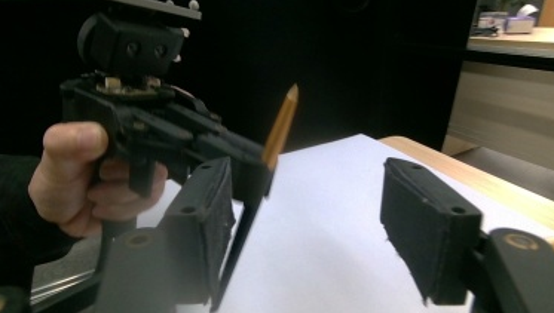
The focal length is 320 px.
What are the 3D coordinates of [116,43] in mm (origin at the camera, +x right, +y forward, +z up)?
(-90, 181, 63)

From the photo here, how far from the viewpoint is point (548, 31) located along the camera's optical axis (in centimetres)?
158.1

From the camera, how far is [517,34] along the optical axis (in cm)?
151.7

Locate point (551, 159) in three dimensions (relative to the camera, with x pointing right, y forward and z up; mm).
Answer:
(1149, 1330, -13)

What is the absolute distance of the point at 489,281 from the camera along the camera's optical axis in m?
0.06

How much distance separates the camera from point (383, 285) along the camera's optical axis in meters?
0.32

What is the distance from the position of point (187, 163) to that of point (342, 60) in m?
1.42

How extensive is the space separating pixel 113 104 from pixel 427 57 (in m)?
1.36

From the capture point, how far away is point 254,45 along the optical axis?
126.0 centimetres

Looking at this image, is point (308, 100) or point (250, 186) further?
point (308, 100)

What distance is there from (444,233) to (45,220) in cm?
27.7

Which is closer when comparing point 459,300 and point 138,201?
point 459,300

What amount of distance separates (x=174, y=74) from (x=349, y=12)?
800mm

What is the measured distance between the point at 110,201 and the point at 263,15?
1.18 metres

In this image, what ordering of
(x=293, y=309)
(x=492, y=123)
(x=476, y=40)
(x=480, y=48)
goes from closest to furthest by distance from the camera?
1. (x=293, y=309)
2. (x=480, y=48)
3. (x=476, y=40)
4. (x=492, y=123)

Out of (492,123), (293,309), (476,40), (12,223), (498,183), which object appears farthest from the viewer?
(492,123)

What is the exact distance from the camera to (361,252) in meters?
0.36

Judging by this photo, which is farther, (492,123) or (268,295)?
(492,123)

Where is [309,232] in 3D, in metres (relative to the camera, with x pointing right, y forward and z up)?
(0.041, 0.404, -0.095)

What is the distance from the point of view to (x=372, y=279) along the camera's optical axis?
12.92 inches

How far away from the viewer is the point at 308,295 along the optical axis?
1.035 ft

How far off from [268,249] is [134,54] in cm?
26.3

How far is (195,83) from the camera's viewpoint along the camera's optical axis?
47.42 inches
